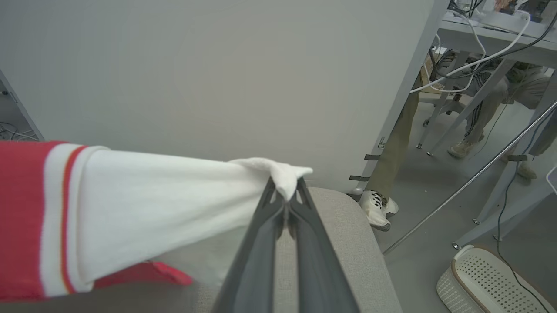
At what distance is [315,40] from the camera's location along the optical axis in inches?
18.96

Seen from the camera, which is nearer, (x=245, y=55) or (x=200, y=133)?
(x=245, y=55)

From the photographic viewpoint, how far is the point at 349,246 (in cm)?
42.9

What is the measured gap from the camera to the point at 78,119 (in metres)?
0.69

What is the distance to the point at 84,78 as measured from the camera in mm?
595

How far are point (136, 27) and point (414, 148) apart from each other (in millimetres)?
1685

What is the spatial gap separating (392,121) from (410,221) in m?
0.65

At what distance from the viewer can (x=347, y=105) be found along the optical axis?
0.57 metres

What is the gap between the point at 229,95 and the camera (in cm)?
58.6

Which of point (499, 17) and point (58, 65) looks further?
point (58, 65)

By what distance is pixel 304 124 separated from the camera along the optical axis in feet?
2.03

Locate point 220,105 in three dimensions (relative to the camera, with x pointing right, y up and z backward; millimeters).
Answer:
(-163, 145, -607)

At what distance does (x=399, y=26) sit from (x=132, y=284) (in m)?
0.69

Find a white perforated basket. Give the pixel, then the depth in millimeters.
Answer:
(491,282), 676 millimeters

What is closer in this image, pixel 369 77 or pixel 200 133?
pixel 369 77

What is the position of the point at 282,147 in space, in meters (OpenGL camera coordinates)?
(0.016, 0.028, -0.677)

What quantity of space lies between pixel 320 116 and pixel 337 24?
224 millimetres

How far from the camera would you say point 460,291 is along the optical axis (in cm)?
64.5
